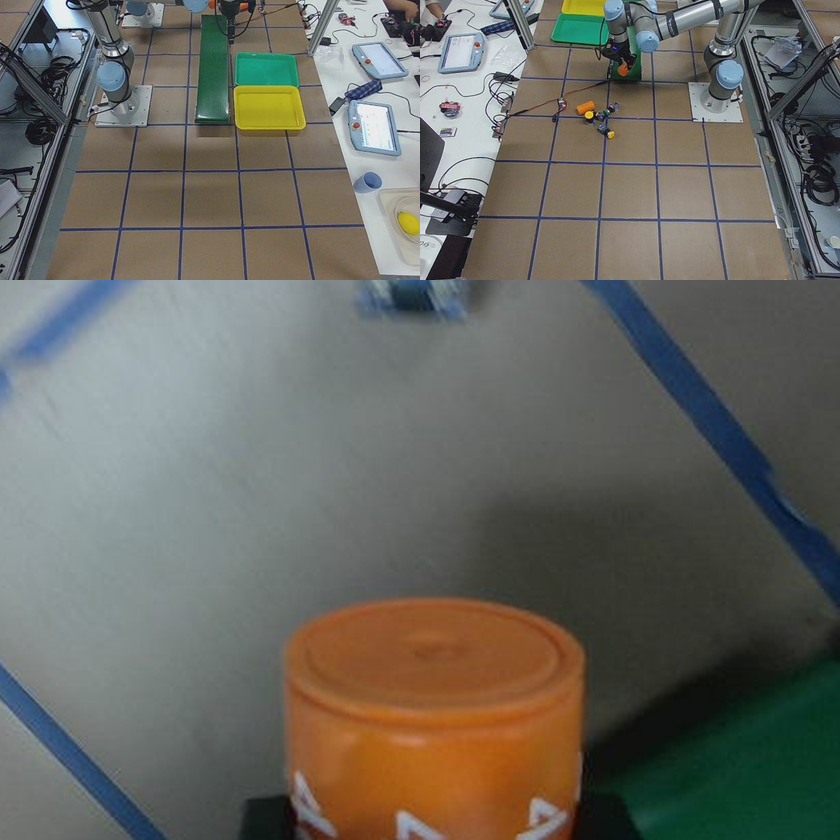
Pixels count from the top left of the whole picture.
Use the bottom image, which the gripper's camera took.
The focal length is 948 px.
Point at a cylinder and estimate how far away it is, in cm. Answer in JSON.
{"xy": [434, 793], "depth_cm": 13.1}
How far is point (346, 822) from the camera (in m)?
0.136
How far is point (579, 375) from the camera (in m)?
0.285
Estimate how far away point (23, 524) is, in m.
0.316
